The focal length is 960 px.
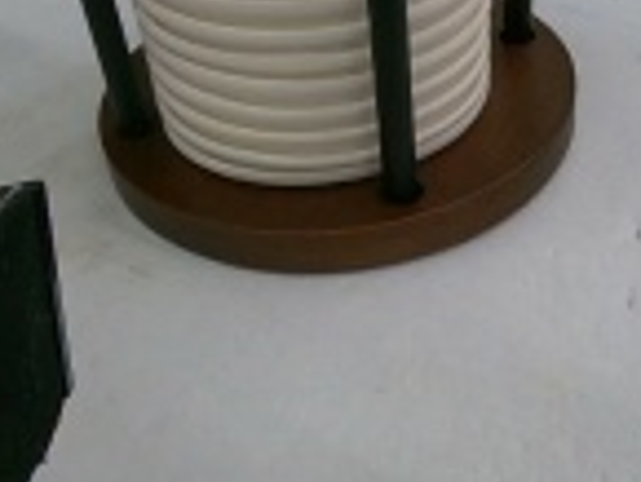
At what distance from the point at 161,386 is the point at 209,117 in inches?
2.08

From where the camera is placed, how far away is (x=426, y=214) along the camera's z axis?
0.596ft

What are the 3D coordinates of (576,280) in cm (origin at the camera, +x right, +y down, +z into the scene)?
(4.8, 0.8, 17.8)

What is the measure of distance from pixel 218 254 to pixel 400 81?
0.168 ft

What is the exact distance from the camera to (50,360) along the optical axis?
101 millimetres

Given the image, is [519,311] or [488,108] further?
[488,108]

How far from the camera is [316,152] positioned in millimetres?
184

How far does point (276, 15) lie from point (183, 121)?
38 mm

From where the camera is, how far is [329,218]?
183 millimetres

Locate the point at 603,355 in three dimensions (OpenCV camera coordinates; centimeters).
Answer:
(4.9, 2.0, 16.3)

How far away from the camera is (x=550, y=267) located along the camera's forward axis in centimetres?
18.1

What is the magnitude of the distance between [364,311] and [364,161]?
3.0cm

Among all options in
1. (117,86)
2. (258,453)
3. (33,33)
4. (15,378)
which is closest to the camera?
(15,378)

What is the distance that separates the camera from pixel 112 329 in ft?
0.595

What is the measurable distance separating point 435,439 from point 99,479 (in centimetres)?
5.5

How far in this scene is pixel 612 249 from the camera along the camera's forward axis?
0.183 metres

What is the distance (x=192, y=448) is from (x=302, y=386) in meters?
0.022

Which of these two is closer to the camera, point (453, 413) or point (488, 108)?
point (453, 413)

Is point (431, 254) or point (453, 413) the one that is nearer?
point (453, 413)

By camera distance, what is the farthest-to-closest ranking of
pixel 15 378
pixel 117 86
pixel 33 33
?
pixel 33 33
pixel 117 86
pixel 15 378

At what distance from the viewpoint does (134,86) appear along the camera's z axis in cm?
20.5

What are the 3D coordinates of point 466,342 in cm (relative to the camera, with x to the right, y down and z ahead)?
(2.6, 1.8, 16.9)

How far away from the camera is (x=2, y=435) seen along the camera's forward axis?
0.089 meters
